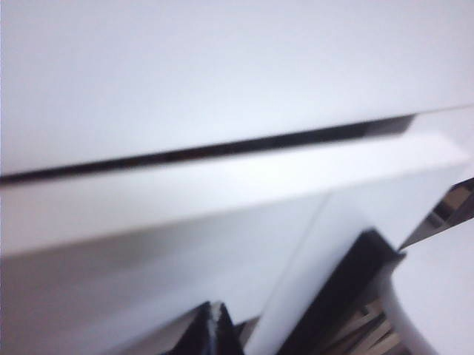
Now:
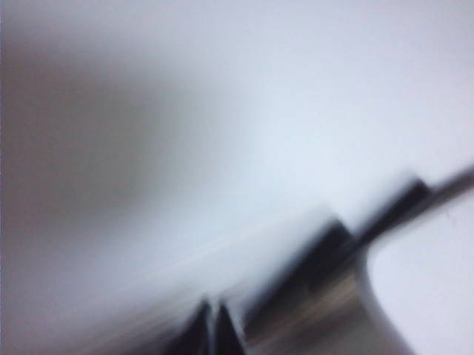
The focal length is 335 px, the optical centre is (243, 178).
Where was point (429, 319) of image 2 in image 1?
[448, 319]
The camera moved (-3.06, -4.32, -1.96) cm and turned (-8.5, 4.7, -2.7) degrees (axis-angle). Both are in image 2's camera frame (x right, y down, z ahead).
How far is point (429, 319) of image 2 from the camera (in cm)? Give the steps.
Same point in image 1: (448, 319)
Lens distortion: small
With the camera's turn undone = (448, 319) rotated by (8.5, -4.7, 2.7) degrees = (398, 267)
Disparity in y = 267 − 319 = -52 px
Pixels from centre = 267 − 178 = 89 px
Depth = (focal length × move down − pixels from centre × move ahead) / disparity = (335 × (-4.32) − 89 × (-1.96)) / (-52) = (-1447.2 − (-174.44)) / (-52) = -1272.76 / (-52) = 24.5 cm
